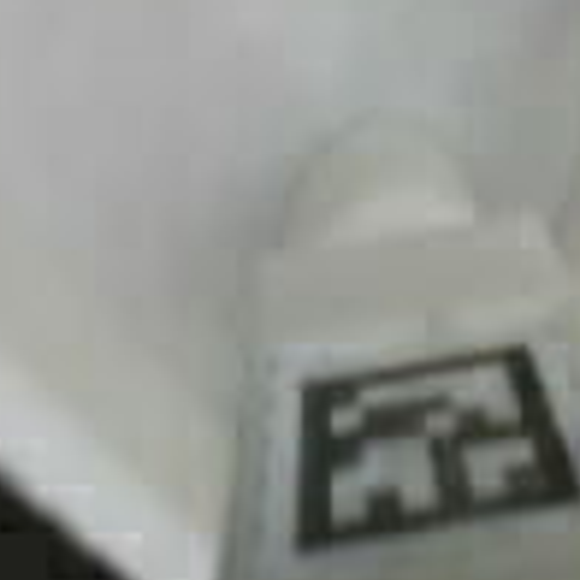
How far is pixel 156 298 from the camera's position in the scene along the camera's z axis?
13.7cm

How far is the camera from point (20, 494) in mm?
143

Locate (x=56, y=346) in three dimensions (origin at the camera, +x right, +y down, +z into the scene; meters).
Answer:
(-0.029, 0.004, 0.119)

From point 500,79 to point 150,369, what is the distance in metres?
0.055

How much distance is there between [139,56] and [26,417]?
0.035 metres

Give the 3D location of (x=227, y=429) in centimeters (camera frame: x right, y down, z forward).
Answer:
(-0.9, 1.1, 13.9)

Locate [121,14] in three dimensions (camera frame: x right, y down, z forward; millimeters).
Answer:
(-23, -21, 131)

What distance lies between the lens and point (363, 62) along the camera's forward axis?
132 mm

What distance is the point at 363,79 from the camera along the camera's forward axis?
13.3cm

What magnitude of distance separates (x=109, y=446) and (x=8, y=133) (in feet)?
0.113

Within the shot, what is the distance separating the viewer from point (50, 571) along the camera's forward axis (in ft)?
0.476

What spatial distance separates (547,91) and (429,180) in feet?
0.073

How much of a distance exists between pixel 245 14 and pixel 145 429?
3.5 cm

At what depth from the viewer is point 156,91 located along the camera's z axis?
13.3cm

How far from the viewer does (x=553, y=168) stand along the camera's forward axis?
0.443 feet

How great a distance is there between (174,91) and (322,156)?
0.021 m

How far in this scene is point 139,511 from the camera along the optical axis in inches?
4.48

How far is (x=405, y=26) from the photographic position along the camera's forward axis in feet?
0.432
